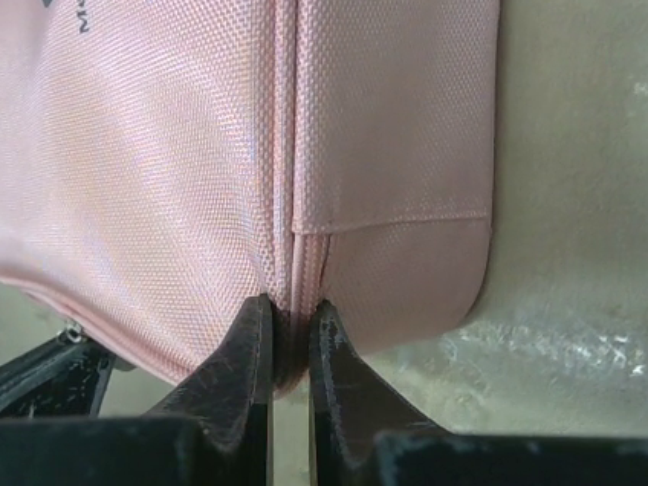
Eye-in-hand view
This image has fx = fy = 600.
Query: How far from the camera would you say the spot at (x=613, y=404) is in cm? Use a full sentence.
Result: In camera coordinates, the spot at (x=613, y=404) has a depth of 17.5 centimeters.
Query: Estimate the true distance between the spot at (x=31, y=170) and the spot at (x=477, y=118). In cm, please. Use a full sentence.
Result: The direct distance between the spot at (x=31, y=170) and the spot at (x=477, y=118) works out to 15.4 centimeters.
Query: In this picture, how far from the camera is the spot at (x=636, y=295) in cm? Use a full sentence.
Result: Along the camera's viewing axis, the spot at (x=636, y=295) is 16.8 centimeters out.
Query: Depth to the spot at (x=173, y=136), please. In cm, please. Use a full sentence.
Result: The spot at (x=173, y=136) sits 14.8 centimeters from the camera.
